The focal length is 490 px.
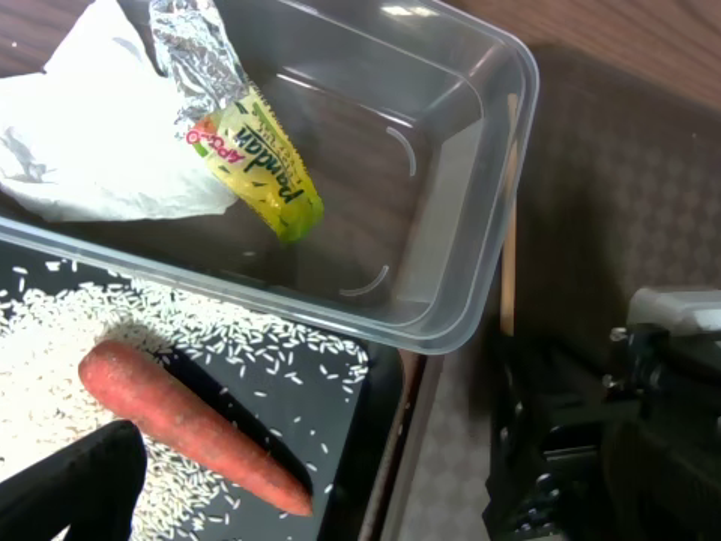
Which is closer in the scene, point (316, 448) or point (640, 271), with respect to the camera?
point (316, 448)

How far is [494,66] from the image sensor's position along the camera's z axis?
0.671ft

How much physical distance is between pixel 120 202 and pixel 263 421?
132mm

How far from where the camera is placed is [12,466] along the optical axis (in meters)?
0.234

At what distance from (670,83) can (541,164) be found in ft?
0.391

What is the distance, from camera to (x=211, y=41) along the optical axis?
0.209m

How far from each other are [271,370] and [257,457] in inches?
1.74

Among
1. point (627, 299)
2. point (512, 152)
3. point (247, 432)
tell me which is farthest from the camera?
point (627, 299)

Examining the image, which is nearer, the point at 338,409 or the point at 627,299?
the point at 338,409

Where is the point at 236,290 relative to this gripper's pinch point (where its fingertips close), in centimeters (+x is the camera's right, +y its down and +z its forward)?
(-4.5, -2.7, 7.6)

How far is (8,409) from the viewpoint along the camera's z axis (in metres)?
0.235

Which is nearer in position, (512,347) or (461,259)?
(461,259)

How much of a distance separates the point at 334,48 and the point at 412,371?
0.574 feet

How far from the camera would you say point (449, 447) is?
27.9 centimetres

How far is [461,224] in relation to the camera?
21.0 centimetres

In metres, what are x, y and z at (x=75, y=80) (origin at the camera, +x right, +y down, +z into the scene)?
(-0.138, -0.092, 0.239)

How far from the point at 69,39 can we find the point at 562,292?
300mm

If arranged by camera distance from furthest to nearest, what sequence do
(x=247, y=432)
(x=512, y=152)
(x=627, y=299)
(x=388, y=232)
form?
(x=627, y=299) > (x=388, y=232) > (x=247, y=432) > (x=512, y=152)

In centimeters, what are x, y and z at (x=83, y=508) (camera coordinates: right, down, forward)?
(-4.4, 3.8, 7.8)

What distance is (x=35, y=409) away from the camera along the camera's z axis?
0.778 feet

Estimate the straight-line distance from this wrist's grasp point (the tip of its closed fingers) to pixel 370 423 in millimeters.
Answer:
184

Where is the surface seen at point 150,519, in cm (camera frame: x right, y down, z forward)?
(-10.6, 12.6, 24.8)

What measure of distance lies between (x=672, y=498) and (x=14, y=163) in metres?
0.273

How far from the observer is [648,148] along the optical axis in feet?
1.035

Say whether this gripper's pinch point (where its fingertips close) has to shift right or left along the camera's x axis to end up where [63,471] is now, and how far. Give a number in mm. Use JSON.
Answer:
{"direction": "left", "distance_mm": 46}

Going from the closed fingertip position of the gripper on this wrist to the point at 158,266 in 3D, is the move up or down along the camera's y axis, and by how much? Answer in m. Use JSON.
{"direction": "up", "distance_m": 0.035}

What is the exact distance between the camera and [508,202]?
193mm
